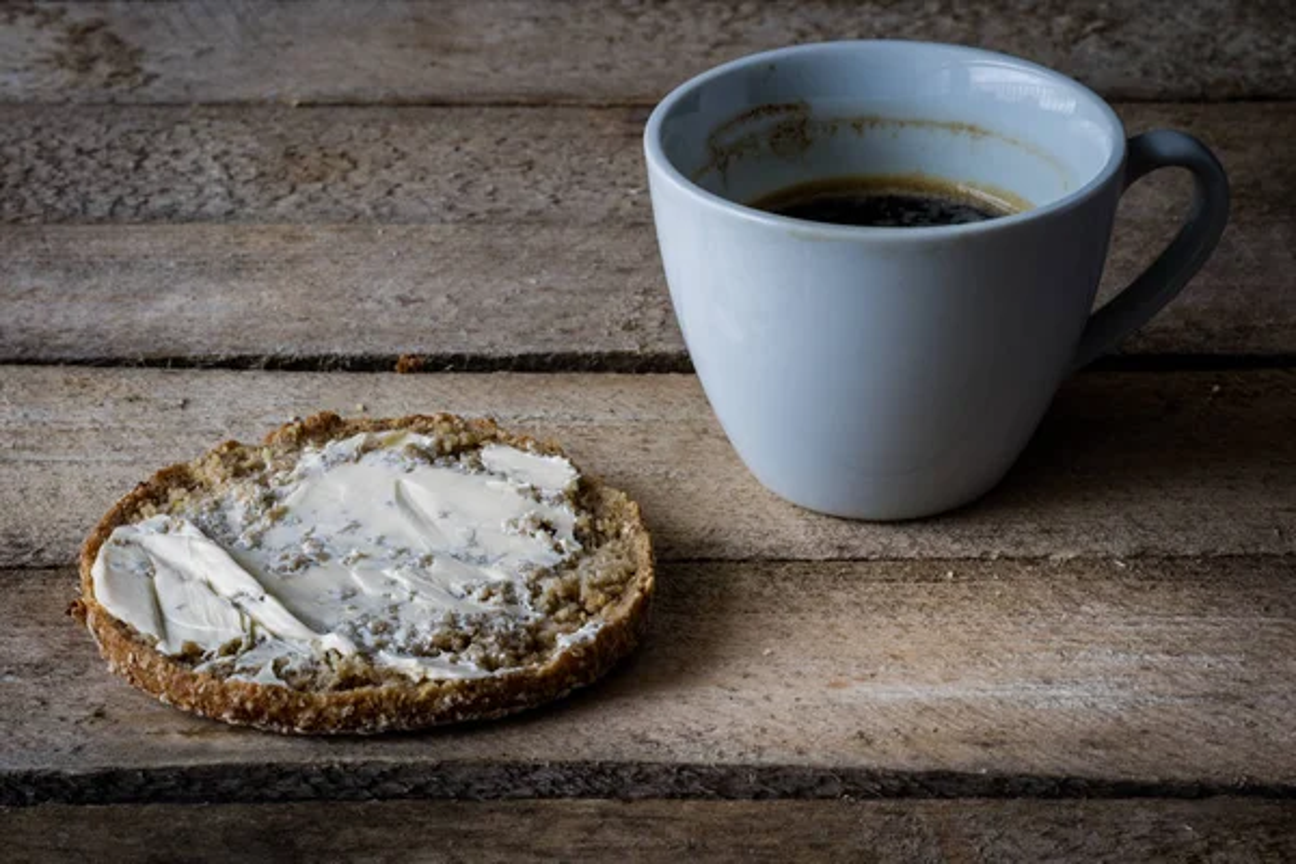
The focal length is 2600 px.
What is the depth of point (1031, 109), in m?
0.492
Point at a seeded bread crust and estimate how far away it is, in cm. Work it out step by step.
Position in the image: (389, 694)
Endpoints: (74, 616), (649, 603)
Size in pixels = sqrt((649 - 74)**2 + (616 - 603)**2) = 575 px
Real size ~ 9.4 cm
Depth = focal length * real size / size in pixels = 2600 * 9.4 / 575 = 42.5 cm
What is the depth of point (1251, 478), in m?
0.497
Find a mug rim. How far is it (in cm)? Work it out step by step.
Position in the image: (878, 230)
Endpoints: (644, 139), (1124, 156)
Size in pixels = sqrt((1124 - 644)**2 + (156 - 139)**2) = 480 px
Real size ~ 8.4 cm
Depth = focal length * real size / size in pixels = 2600 * 8.4 / 480 = 45.5 cm
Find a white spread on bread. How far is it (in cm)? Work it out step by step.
Position in the image: (346, 558)
Endpoints: (96, 597), (575, 515)
Size in pixels = sqrt((575 - 96)**2 + (597 - 515)**2) = 486 px
Real size ~ 8.5 cm
Depth = focal length * real size / size in pixels = 2600 * 8.5 / 486 = 45.5 cm
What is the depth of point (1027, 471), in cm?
50.0
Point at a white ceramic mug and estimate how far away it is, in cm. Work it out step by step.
Position in the image: (899, 301)
Endpoints: (675, 309), (1227, 197)
Size in pixels = sqrt((1227 - 675)**2 + (309 - 197)**2) = 563 px
Real size ~ 10.2 cm
Depth = focal length * real size / size in pixels = 2600 * 10.2 / 563 = 47.1 cm
